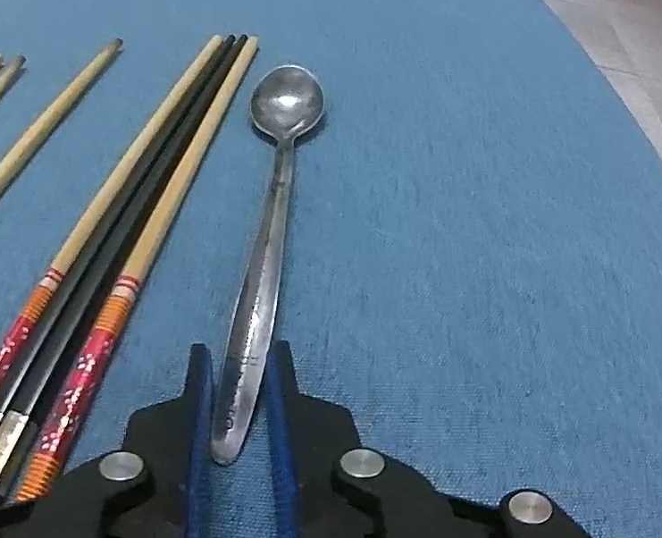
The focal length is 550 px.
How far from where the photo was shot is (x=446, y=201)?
0.560ft

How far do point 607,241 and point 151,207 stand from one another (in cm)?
14.7

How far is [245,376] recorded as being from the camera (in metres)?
0.125

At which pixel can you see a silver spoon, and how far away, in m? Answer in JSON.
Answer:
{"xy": [270, 228], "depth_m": 0.154}

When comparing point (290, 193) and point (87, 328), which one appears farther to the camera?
point (290, 193)

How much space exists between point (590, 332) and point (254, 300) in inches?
3.62

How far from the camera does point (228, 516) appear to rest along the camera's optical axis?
10.5cm

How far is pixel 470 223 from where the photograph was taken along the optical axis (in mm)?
165

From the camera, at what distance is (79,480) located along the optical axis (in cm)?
6.9

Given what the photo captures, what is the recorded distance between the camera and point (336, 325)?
5.47 inches

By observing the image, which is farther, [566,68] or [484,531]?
[566,68]

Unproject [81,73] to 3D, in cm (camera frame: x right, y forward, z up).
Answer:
(-10.7, 21.1, 8.5)

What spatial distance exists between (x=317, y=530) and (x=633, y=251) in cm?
14.1

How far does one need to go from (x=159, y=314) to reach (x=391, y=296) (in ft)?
0.201

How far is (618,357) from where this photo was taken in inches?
5.29

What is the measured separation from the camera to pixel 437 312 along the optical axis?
143 mm

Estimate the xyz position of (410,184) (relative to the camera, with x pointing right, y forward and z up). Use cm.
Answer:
(2.6, 17.6, 2.7)

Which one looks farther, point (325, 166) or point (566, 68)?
point (566, 68)
